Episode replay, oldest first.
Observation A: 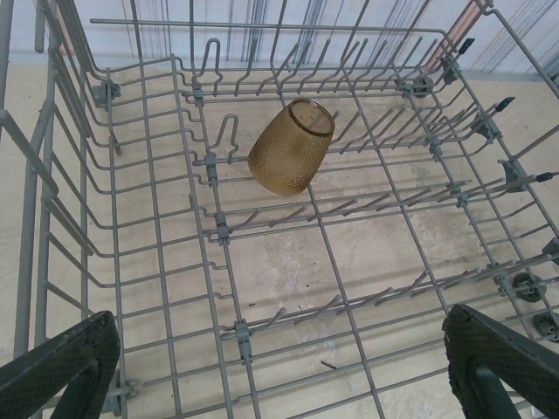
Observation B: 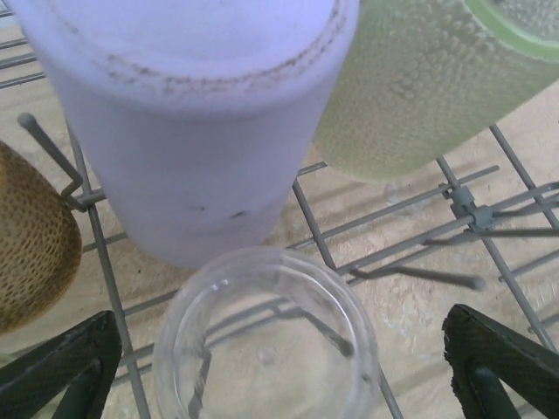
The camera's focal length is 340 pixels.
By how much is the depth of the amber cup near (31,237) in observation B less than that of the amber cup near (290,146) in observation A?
0.206 metres
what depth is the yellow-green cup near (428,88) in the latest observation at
roughly 0.108 metres
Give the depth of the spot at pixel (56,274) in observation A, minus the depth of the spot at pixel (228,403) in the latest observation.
0.146 metres
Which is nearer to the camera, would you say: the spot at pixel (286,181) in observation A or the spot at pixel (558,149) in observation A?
the spot at pixel (286,181) in observation A
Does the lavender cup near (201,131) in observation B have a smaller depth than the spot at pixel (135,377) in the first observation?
yes
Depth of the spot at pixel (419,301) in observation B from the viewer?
roughly 0.213 metres
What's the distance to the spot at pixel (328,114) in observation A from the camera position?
roughly 0.338 metres
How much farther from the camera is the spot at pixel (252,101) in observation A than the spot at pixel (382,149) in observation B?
0.340 metres
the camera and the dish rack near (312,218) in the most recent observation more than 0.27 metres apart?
no
